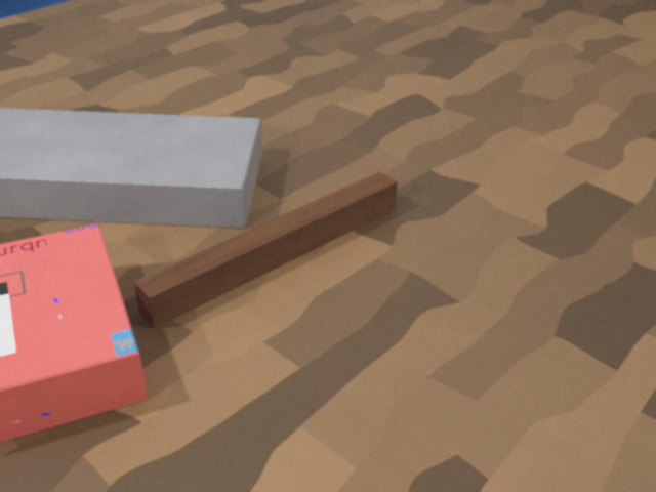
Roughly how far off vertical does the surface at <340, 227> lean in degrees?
approximately 0°
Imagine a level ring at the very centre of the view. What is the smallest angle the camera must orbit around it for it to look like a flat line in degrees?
approximately 37°
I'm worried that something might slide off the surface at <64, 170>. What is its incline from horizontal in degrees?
approximately 0°
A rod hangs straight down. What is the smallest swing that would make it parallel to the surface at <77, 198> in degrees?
approximately 0°
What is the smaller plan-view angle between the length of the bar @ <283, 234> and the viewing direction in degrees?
approximately 49°
